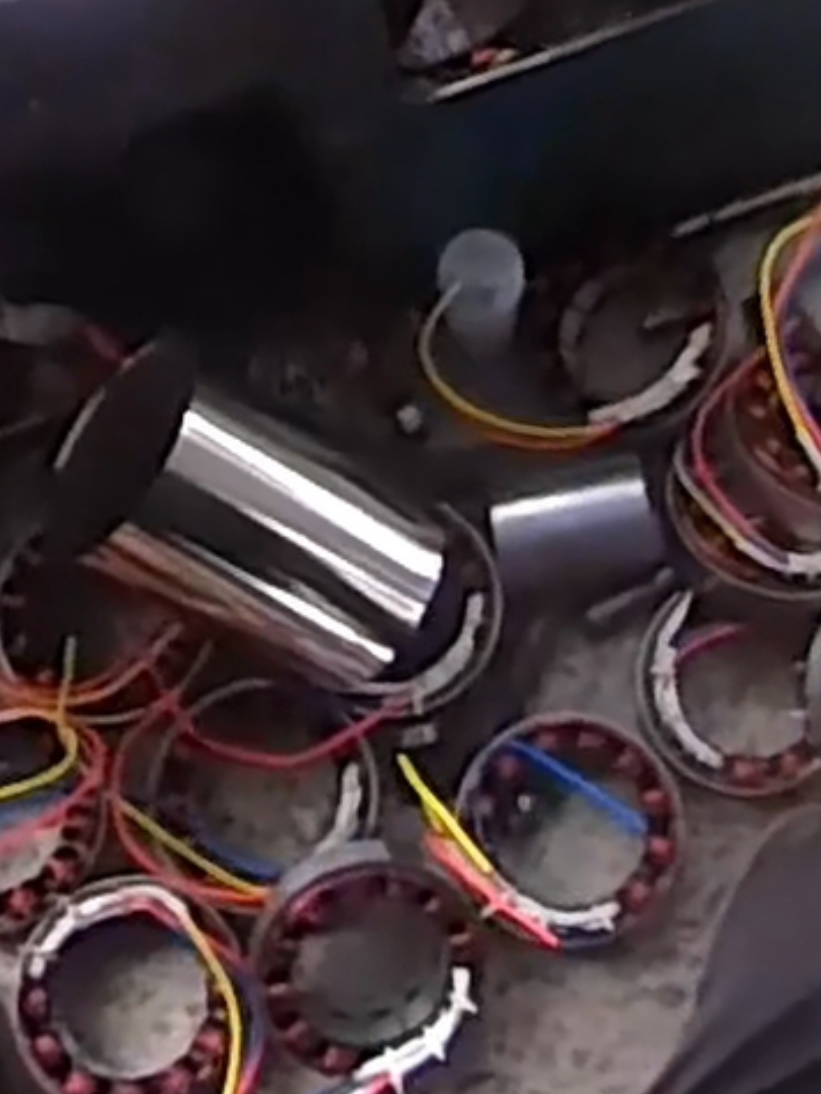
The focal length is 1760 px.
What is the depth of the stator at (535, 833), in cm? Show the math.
Opposite edges: (425, 831), (683, 831)
True size ~ 13.3 cm
Size in the image = 683 - 425 = 258 px
Depth = focal length * true size / size in the image = 1760 * 13.3 / 258 = 90.7 cm
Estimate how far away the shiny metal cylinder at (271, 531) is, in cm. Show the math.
Opposite edges: (69, 425), (498, 636)
True size ~ 24.3 cm
Size in the image = sqrt((498 - 69)**2 + (636 - 425)**2) = 478 px
Depth = focal length * true size / size in the image = 1760 * 24.3 / 478 = 89.5 cm
